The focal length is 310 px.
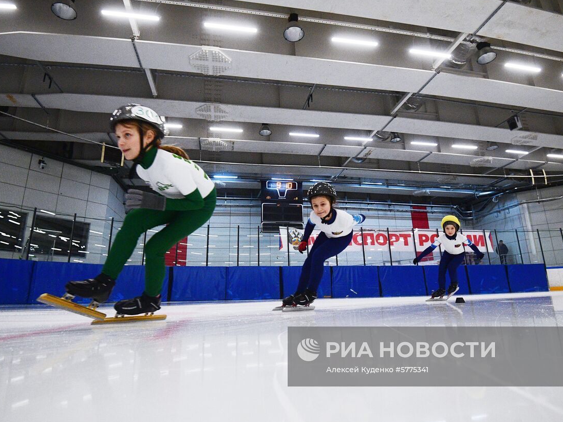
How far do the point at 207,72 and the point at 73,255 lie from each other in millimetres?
7309

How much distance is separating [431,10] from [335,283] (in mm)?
8432

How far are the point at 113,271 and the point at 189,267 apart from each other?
8.24 meters

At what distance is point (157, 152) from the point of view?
2.26 metres

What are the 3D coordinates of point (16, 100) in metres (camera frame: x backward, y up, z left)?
(-9.12, 3.21, 7.64)

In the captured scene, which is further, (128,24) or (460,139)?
(460,139)

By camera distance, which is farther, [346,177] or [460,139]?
[346,177]

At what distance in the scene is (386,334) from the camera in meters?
1.06

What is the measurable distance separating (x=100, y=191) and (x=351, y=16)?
1211cm

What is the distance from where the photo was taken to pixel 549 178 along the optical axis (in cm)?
1701

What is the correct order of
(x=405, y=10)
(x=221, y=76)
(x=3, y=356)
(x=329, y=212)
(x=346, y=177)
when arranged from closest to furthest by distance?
(x=3, y=356), (x=329, y=212), (x=405, y=10), (x=221, y=76), (x=346, y=177)

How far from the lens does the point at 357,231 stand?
13285 mm

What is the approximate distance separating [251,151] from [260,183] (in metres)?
4.02

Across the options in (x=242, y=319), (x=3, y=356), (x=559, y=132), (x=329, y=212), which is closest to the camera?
(x=3, y=356)

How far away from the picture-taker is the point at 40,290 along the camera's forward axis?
317 inches

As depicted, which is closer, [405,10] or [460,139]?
[405,10]

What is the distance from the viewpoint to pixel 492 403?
0.44m

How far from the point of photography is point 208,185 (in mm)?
2687

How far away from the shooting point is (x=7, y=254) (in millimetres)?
10103

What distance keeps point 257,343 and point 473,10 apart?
7919 millimetres

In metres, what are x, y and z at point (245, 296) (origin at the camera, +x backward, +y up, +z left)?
(-10.56, -2.82, 1.19)

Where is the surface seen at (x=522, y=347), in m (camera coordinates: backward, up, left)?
(-0.78, -0.34, -0.60)

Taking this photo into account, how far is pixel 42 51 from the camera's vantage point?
716 centimetres
